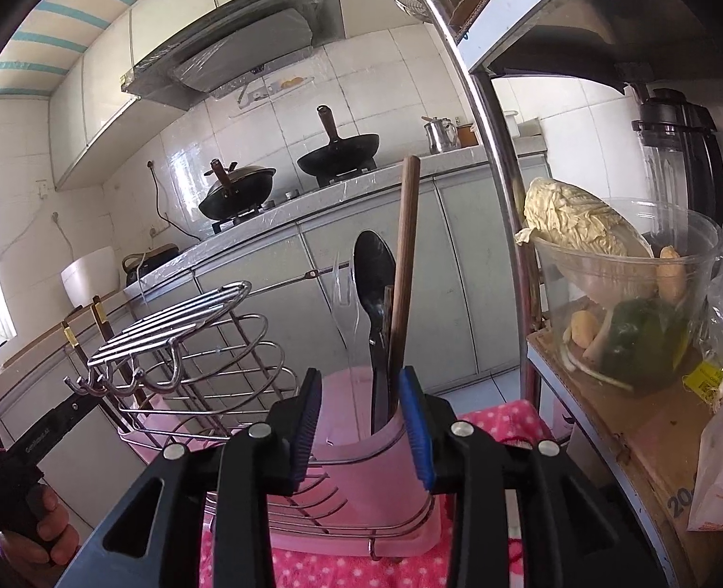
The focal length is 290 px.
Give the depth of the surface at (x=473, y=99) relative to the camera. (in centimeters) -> Roughly 27.2 cm.
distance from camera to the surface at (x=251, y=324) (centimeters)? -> I'd say 88.3 cm.
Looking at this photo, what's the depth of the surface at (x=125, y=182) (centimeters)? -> It's about 121.3 cm away.
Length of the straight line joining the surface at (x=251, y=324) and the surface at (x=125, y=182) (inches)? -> Around 52.7 in, point to point.
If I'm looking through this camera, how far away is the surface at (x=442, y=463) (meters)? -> It's about 0.067 m away.
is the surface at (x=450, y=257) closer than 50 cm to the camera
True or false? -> false
